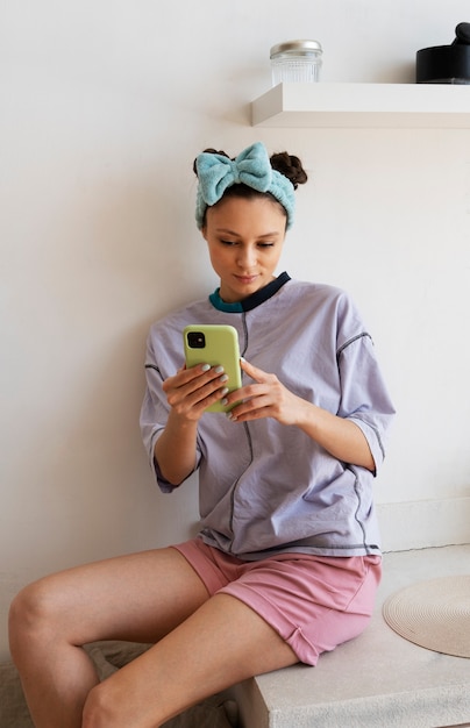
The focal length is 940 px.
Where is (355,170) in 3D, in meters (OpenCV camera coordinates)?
(0.22, -0.35, 1.71)

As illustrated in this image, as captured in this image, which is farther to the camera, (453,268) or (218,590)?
(453,268)

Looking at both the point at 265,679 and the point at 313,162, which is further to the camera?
the point at 313,162

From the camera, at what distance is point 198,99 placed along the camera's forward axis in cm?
162

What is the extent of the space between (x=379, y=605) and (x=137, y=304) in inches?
26.2

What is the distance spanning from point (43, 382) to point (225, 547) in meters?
0.42

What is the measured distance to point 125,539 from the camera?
5.64ft

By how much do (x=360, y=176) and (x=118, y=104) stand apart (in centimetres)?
45

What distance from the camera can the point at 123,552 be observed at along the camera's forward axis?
1728 mm

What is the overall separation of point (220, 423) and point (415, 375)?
17.8 inches

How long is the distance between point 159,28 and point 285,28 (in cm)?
22

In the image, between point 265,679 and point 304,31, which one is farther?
point 304,31

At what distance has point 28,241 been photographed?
158cm

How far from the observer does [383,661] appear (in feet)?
4.59

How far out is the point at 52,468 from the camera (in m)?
1.67

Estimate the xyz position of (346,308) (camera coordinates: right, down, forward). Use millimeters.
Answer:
(181, -90, 1536)

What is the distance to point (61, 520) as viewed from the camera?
5.52 feet

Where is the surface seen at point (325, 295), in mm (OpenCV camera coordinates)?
(148, -111, 1542)

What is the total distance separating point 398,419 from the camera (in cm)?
182

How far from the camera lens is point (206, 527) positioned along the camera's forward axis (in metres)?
1.62

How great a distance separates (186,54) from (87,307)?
46 centimetres
